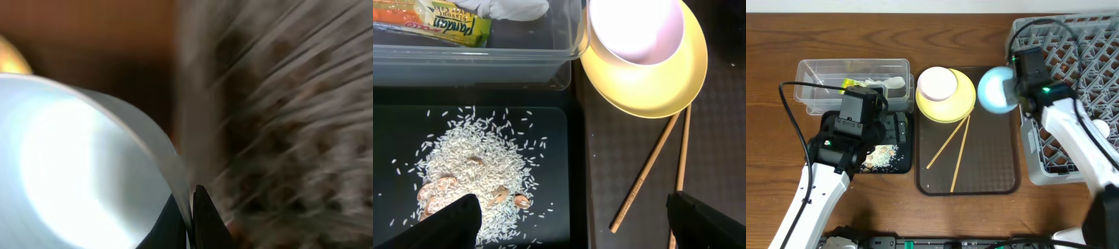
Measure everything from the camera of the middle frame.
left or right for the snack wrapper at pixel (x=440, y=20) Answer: left
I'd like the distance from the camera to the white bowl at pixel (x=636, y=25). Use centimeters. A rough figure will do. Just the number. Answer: 31
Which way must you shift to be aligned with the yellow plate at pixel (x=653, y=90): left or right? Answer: right
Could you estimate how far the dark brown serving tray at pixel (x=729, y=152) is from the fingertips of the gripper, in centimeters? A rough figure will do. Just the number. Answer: 32
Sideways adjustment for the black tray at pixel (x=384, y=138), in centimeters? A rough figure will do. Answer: 19 to the left
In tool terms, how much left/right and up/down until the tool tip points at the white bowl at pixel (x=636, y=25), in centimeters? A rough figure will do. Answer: 9 to the right; 6 up
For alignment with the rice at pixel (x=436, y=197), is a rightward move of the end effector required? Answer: Nope.
